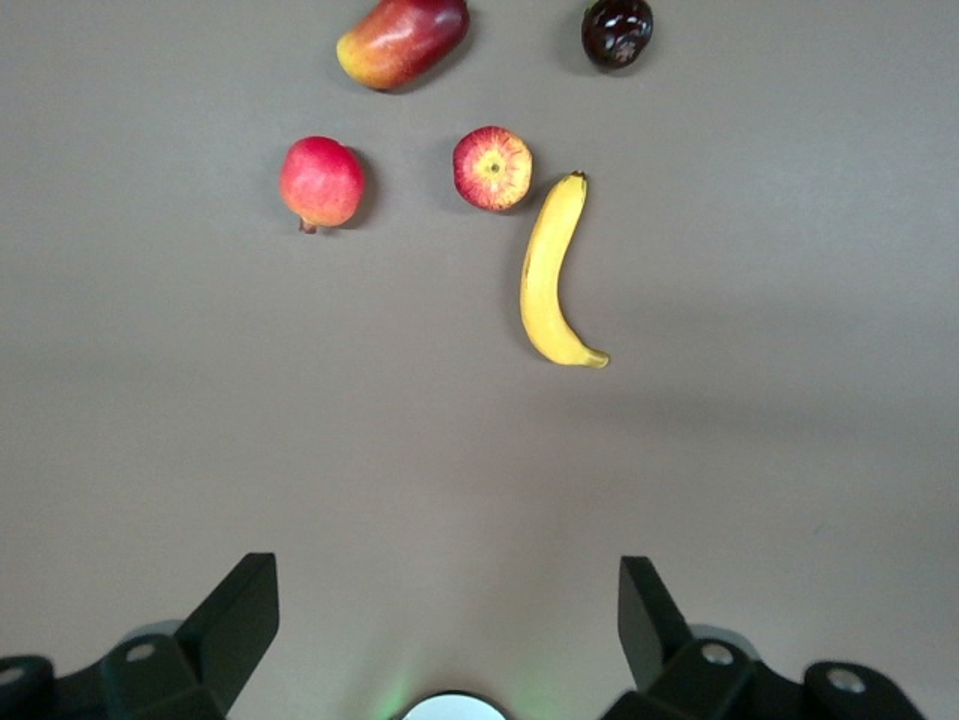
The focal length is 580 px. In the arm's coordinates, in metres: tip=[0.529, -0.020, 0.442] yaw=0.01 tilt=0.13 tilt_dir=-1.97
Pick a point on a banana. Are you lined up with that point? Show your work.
Banana: at (550, 333)
Where the gripper would land: (495, 338)
Offset right in the image ≈ 0.054 m
Offset up in the image ≈ 0.008 m
Image right, in the arm's axes = (cos(yaw), sin(yaw)) = (cos(0.01), sin(0.01)) = (1.000, 0.010)
Image up, in the arm's axes = (-sin(yaw), cos(yaw)) = (-0.010, 1.000)
Move = offset right × image right + offset up × image up = 0.054 × (1.000, 0.010) + 0.008 × (-0.010, 1.000) = (0.054, 0.009) m
New position = tip + move = (0.529, -0.020) + (0.054, 0.009) = (0.583, -0.011) m
Distance to move = √(0.054² + 0.009²) = 0.055 m
Lined up (within 0.02 m)? 0.055 ≥ 0.02, so no
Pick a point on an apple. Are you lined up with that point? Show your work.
Apple: at (490, 158)
Where the gripper would land: (495, 338)
Offset right in the image ≈ 0.001 m
Offset up in the image ≈ 0.168 m
Image right, in the arm's axes = (cos(yaw), sin(yaw)) = (cos(0.01), sin(0.01)) = (1.000, 0.010)
Image up, in the arm's axes = (-sin(yaw), cos(yaw)) = (-0.010, 1.000)
Move = offset right × image right + offset up × image up = 0.001 × (1.000, 0.010) + 0.168 × (-0.010, 1.000) = (-0.001, 0.168) m
New position = tip + move = (0.529, -0.020) + (-0.001, 0.168) = (0.528, 0.148) m
Distance to move = √((-0.001)² + 0.168²) = 0.168 m
Lined up (within 0.02 m)? 0.168 ≥ 0.02, so no
